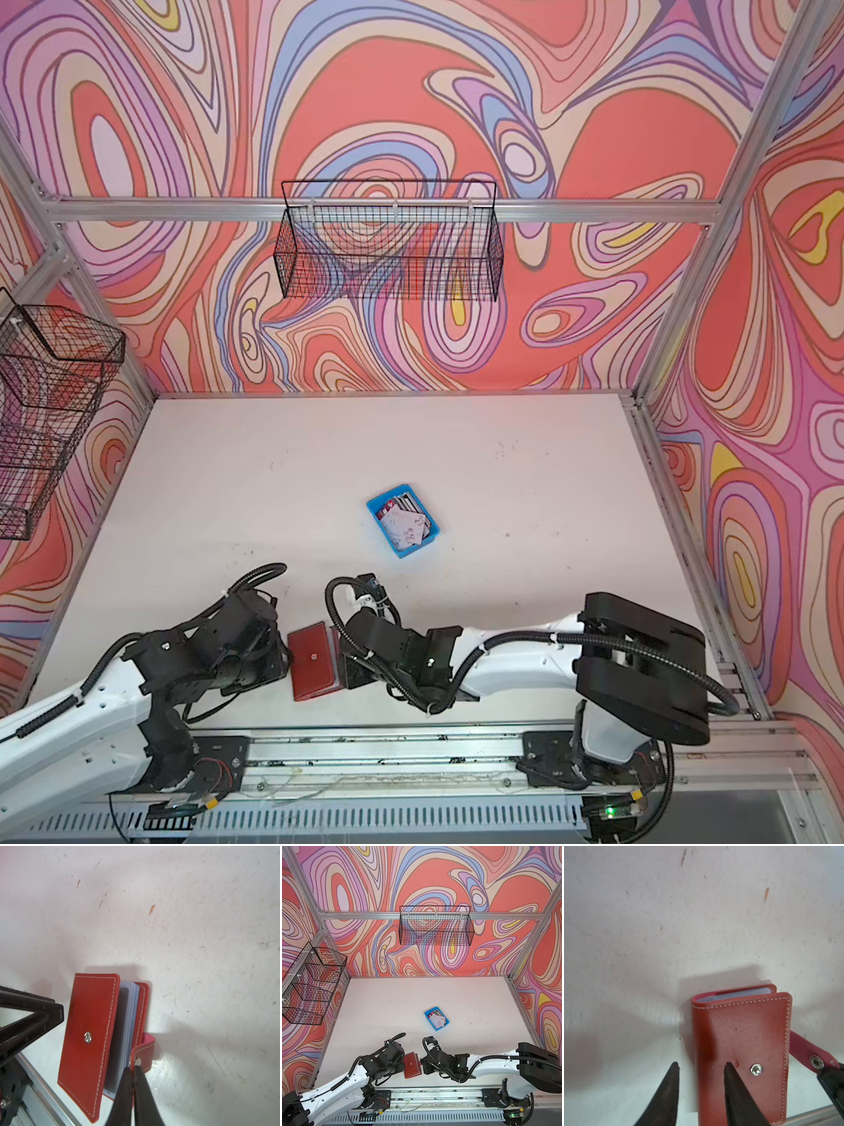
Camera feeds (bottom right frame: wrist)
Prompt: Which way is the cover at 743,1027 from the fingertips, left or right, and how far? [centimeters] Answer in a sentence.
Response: Lining my fingers up with the cover at 743,1027 takes a sideways move of 2.9 cm right.

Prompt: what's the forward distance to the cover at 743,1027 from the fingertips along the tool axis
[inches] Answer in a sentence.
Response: The forward distance from the fingertips along the gripper's axis to the cover at 743,1027 is 0.8 in.

